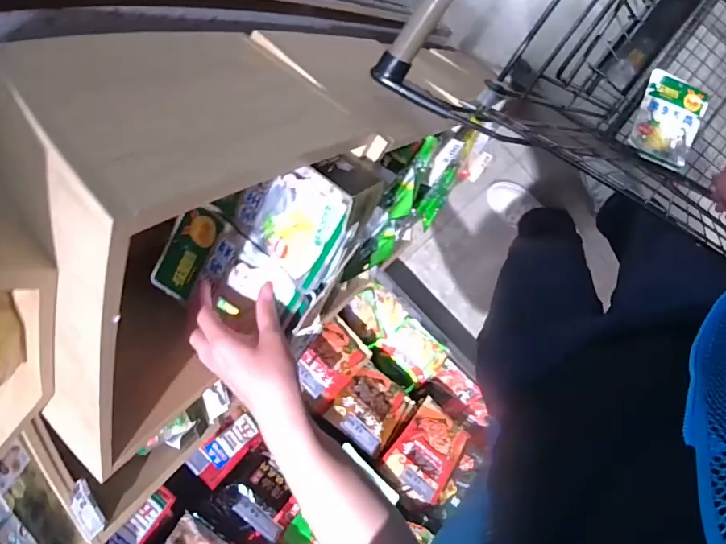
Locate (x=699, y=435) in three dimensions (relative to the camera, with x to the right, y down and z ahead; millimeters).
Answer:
(188, 101, 226)

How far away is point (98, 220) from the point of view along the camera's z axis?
0.212 m

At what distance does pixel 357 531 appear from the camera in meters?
0.407

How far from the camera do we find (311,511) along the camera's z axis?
42.3 centimetres

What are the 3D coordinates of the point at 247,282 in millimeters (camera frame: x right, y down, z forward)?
(-119, 12, 494)

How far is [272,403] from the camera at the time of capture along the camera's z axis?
423 mm

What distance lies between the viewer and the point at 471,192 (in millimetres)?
1376

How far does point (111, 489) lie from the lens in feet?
1.917

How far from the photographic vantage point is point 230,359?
1.421 ft

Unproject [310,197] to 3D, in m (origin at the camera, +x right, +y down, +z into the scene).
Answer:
(-0.048, -0.065, 0.438)

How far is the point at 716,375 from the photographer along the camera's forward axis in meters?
0.275

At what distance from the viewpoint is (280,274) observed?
49.1 cm
